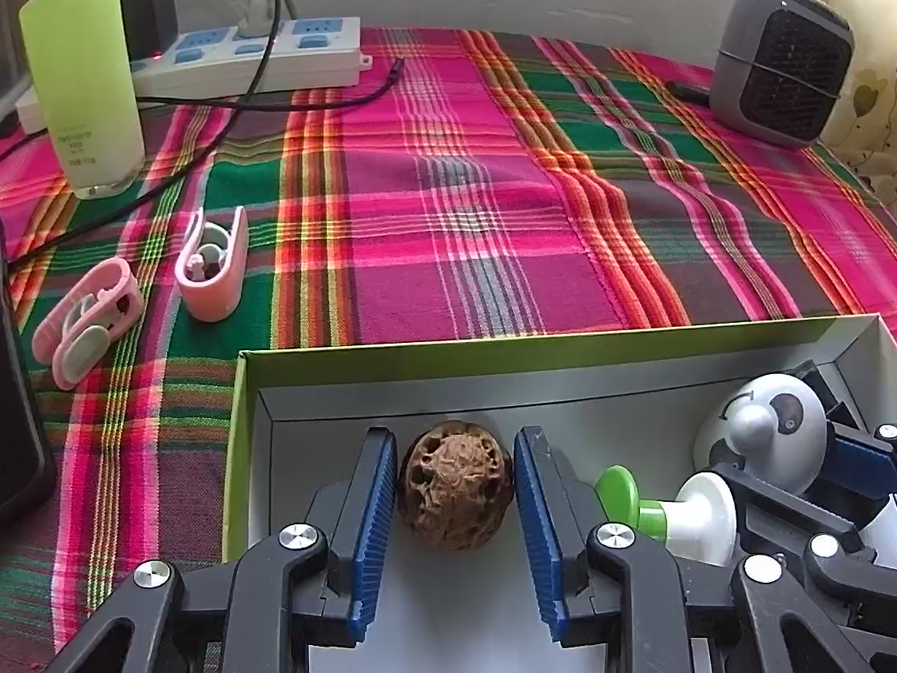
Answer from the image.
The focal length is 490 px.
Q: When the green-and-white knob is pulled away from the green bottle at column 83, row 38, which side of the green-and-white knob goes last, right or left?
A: left
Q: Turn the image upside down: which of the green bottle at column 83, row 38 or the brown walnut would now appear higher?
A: the brown walnut
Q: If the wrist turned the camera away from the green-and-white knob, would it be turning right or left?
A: left
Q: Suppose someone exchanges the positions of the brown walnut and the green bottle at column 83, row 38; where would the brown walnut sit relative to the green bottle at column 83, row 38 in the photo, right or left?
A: left
